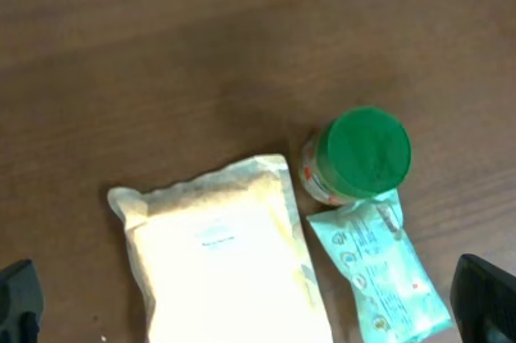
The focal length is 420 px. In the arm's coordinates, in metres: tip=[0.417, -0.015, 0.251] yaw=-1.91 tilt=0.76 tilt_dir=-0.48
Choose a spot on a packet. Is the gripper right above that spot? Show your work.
Packet: pixel (218, 252)
Spot straight below the gripper: (206, 265)
Error right in the picture ≈ 0.009 m
Error up in the picture ≈ 0.010 m
Picture right, in the arm's axes = (cos(yaw), sin(yaw)) = (cos(-1.91), sin(-1.91)) = (-0.333, -0.943)
Picture up, in the arm's axes = (-sin(yaw), cos(yaw)) = (0.943, -0.333)
Move = error right × picture right + error up × picture up = 0.009 × (-0.333, -0.943) + 0.010 × (0.943, -0.333) = (0.006, -0.012) m
Goal = tip + move = (0.417, -0.015) + (0.006, -0.012) = (0.423, -0.027) m
Length of the move = √(0.006² + (-0.012)²) = 0.013 m
Lined up (within 0.02 m)? 0.013 < 0.02, so yes
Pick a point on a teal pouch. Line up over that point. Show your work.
Teal pouch: pixel (403, 314)
Spot straight below the gripper: (206, 265)
Error right in the picture ≈ 0.154 m
Error up in the picture ≈ -0.036 m
Picture right, in the arm's axes = (cos(yaw), sin(yaw)) = (cos(-1.91), sin(-1.91)) = (-0.333, -0.943)
Picture up, in the arm's axes = (-sin(yaw), cos(yaw)) = (0.943, -0.333)
Move = error right × picture right + error up × picture up = 0.154 × (-0.333, -0.943) + (-0.036) × (0.943, -0.333) = (-0.085, -0.133) m
Goal = tip + move = (0.417, -0.015) + (-0.085, -0.133) = (0.332, -0.148) m
Length of the move = √((-0.085)² + (-0.133)²) = 0.158 m
Lined up already (within 0.02 m)? 0.158 ≥ 0.02, so no
